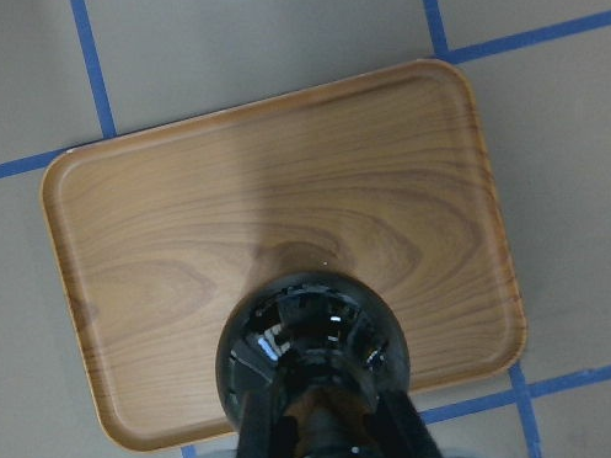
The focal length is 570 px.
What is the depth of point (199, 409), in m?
0.41
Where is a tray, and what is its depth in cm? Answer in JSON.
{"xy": [357, 176], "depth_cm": 40.2}
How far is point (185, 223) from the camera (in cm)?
40.9
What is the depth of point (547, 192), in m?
0.40
